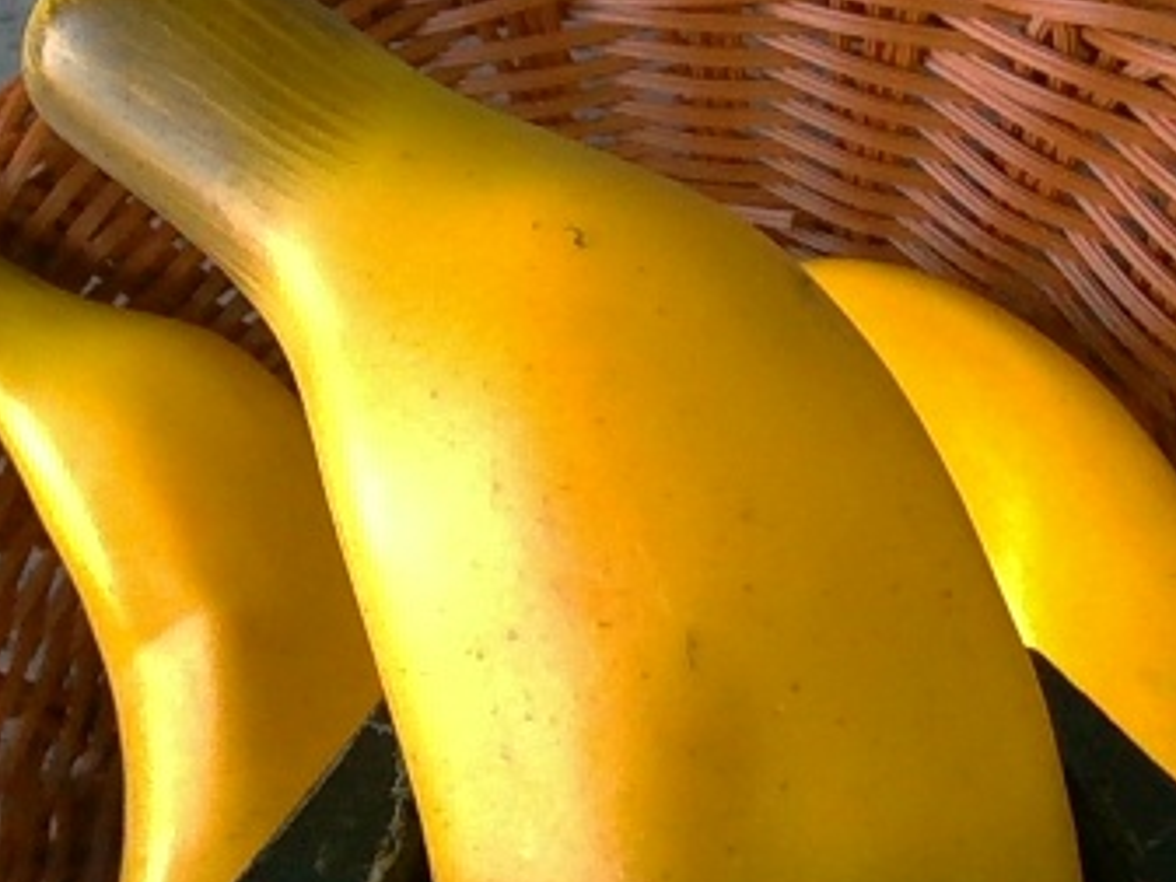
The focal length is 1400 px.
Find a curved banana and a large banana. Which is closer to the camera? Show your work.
Curved banana: at (1111, 565), depth ≈ 16.0 cm
Large banana: at (712, 687), depth ≈ 6.9 cm
Compare the depths: 6.9 < 16.0
Closer: large banana
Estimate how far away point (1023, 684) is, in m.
0.078
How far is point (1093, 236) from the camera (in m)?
0.186
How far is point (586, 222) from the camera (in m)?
0.081
